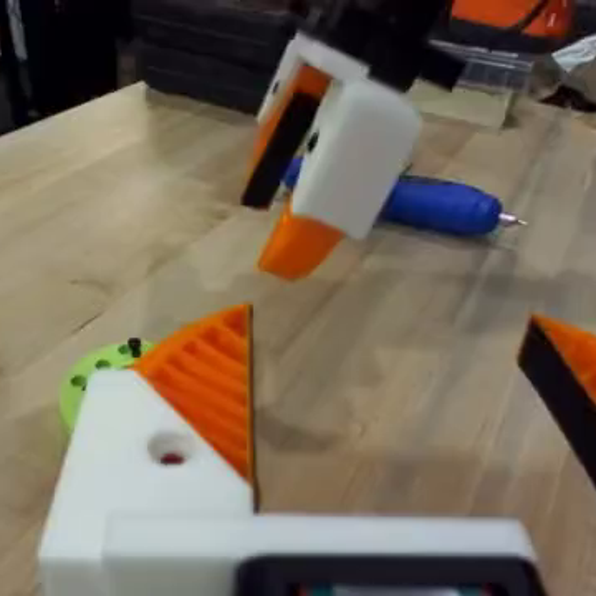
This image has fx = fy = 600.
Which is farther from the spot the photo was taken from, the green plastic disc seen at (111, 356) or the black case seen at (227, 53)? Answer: black case
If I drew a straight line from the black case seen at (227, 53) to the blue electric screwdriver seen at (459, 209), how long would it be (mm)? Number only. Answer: 383
